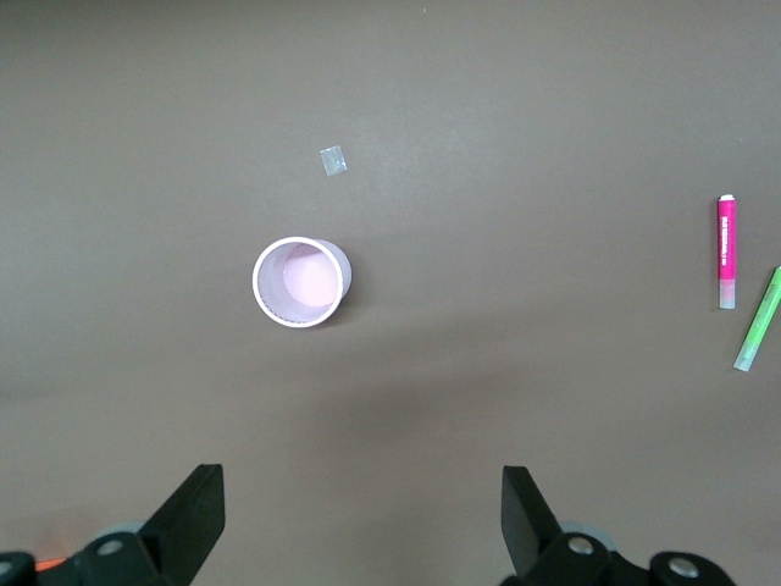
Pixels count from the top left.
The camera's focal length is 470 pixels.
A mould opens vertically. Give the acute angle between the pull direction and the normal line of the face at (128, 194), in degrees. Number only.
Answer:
0
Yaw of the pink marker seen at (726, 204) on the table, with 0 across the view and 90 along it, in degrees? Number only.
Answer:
83
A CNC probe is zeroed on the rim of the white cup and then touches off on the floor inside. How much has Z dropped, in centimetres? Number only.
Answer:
9.1
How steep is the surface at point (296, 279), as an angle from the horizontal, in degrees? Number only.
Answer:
2
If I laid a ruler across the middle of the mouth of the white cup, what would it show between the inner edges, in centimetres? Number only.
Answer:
8.2
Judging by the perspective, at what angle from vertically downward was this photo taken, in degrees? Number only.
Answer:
7
